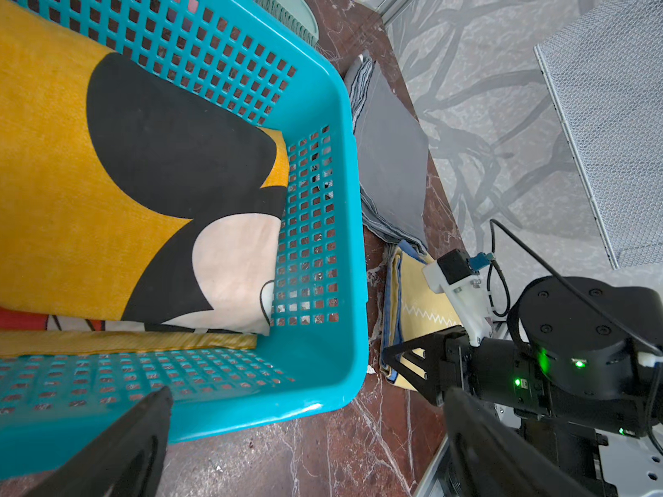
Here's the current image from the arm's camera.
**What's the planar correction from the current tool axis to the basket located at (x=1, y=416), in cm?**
10.4 centimeters to the left and 0.3 centimeters down should do it.

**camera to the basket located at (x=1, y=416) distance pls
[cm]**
Roughly 9.5 centimeters.

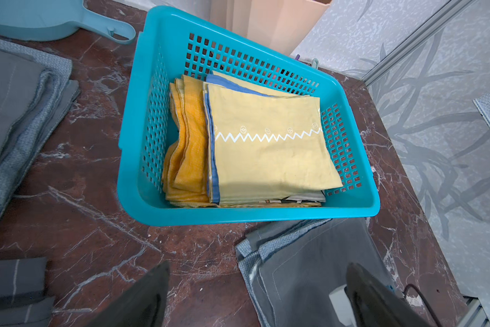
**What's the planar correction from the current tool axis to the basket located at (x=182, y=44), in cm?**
10.9 centimeters to the left and 11.3 centimeters up should do it.

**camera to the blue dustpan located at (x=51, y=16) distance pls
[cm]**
Roughly 26.4 centimeters.

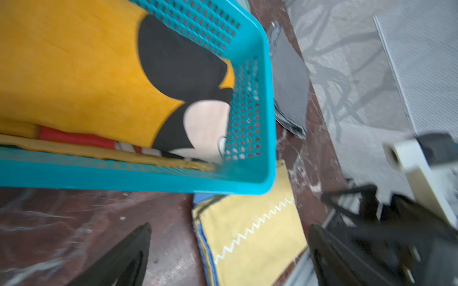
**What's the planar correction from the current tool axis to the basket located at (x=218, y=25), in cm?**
1.5 centimeters to the left and 12.9 centimeters up should do it.

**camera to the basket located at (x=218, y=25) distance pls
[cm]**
Roughly 25.9 centimeters.

